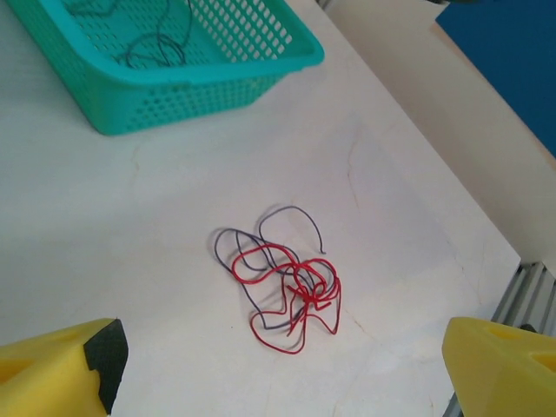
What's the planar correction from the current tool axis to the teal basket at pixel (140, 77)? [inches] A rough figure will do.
Move 4 in left and 2 in up.

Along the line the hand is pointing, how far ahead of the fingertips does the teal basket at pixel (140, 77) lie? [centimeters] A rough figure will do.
16 cm ahead.

